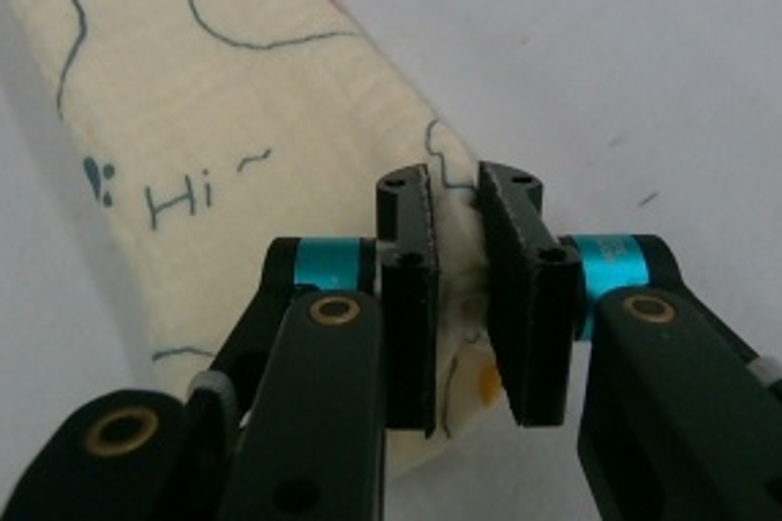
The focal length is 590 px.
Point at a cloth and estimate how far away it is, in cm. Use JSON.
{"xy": [241, 115], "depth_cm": 12.9}
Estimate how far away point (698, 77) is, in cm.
13.2
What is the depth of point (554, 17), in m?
0.146
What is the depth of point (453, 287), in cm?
9.3
